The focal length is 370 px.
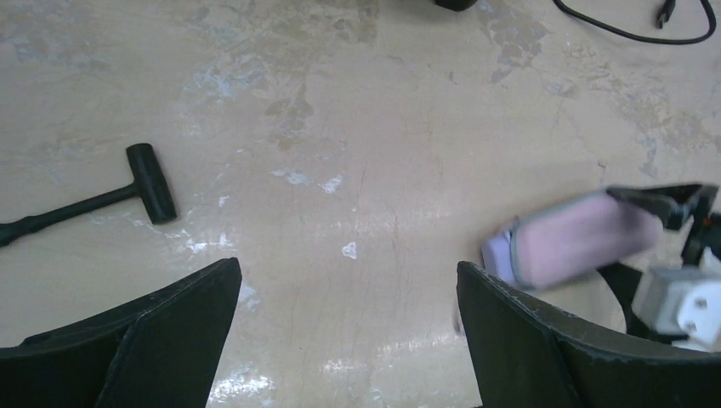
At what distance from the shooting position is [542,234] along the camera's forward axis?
0.365 m

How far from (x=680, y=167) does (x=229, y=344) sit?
60.9 centimetres

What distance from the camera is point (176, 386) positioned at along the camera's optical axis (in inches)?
3.82

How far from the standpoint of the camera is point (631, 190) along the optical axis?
372 millimetres

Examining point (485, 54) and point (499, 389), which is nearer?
point (499, 389)

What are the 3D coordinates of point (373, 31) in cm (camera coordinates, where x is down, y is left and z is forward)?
(-19.6, -0.9, 41.1)

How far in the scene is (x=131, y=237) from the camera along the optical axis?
332 millimetres

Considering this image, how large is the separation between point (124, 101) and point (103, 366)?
13.73 inches

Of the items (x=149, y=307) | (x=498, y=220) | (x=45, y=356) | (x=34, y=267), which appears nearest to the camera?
(x=45, y=356)

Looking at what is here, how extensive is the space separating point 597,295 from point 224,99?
0.483 metres

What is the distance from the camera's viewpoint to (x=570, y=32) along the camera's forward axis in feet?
1.568

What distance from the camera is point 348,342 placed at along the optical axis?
36.8cm

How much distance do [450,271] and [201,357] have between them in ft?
1.065

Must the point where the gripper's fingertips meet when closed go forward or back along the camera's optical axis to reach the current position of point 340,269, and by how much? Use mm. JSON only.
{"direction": "forward", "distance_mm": 226}

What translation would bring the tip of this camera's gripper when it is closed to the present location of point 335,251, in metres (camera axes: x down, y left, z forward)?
(0.022, 0.023, 0.227)

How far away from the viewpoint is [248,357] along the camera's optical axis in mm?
345

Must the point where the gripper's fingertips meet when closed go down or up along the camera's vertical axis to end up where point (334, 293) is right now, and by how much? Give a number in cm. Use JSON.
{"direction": "down", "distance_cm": 6.4}

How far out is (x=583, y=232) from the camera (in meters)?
0.368

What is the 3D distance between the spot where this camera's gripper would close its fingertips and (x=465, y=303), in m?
0.048

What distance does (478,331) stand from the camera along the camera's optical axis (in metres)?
0.118

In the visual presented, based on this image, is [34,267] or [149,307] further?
[34,267]

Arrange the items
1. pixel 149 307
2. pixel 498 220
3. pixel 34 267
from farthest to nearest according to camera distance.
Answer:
pixel 498 220, pixel 34 267, pixel 149 307

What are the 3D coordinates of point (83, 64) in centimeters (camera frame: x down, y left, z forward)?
(-13.2, 26.2, 33.7)

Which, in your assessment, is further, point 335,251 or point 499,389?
point 335,251

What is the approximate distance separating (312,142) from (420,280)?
18.6 cm

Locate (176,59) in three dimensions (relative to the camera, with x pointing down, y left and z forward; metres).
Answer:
(-0.143, 0.186, 0.357)

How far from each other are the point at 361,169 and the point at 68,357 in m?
0.338
